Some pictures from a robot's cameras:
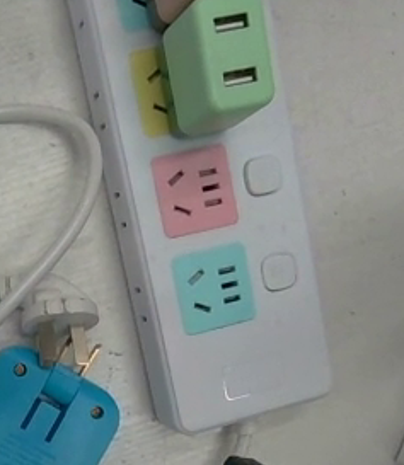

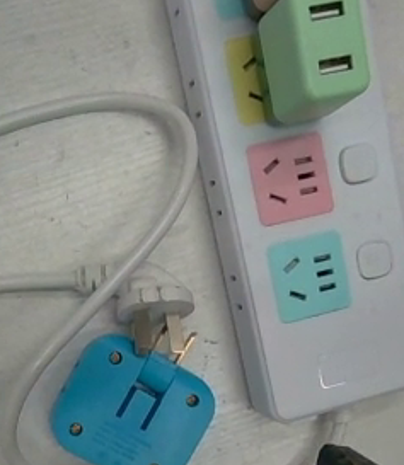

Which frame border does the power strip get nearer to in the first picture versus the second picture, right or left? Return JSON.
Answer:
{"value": "left"}
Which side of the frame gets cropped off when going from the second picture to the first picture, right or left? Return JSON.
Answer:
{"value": "left"}
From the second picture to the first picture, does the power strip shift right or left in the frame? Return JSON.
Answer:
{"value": "left"}
